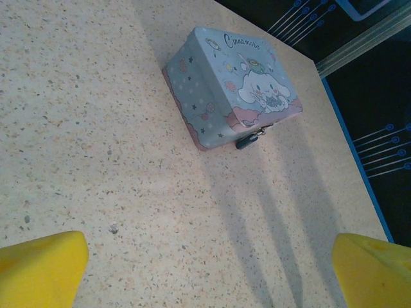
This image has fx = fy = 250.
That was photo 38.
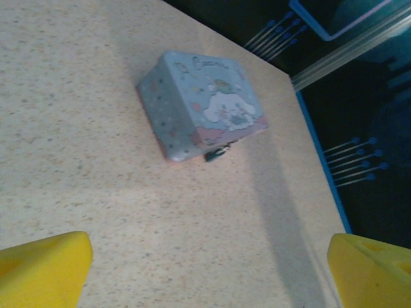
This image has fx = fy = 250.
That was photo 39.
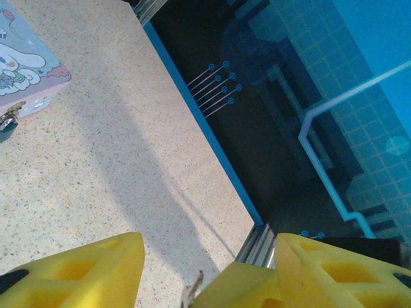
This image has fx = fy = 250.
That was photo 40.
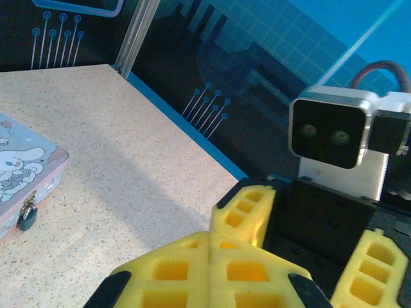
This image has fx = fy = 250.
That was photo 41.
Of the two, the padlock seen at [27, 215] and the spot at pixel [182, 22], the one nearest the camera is the padlock seen at [27, 215].
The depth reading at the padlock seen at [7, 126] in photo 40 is 11 in.
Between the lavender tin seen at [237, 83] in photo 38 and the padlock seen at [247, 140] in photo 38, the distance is 4 in.
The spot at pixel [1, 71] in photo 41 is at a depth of 21 in.
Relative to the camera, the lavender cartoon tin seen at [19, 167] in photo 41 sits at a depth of 13 in.
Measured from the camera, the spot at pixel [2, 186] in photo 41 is 12 in away.
